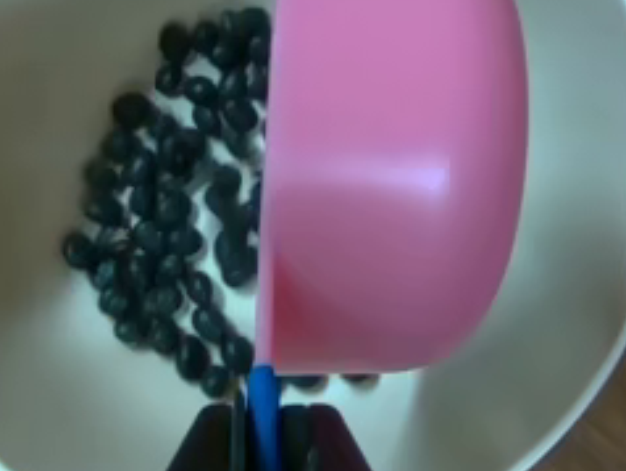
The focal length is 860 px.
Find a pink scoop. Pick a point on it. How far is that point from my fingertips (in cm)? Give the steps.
Where the fingertips would meet: pixel (271, 448), depth: about 9.5 cm
Pink scoop: pixel (395, 140), depth: about 8.9 cm
Ahead = object depth - fingertip depth = 8.9 - 9.5 = -0.6 cm
Right of the fingertips: about 1.3 cm
Down from the fingertips: about -3.4 cm
Straight-line distance = sqrt(ahead^2 + right^2 + down^2) = sqrt((-0.6)^2 + 1.3^2 + (-3.4)^2) = 3.7 cm
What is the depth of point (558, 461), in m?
0.248
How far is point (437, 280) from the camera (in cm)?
9.3
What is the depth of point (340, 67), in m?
0.089
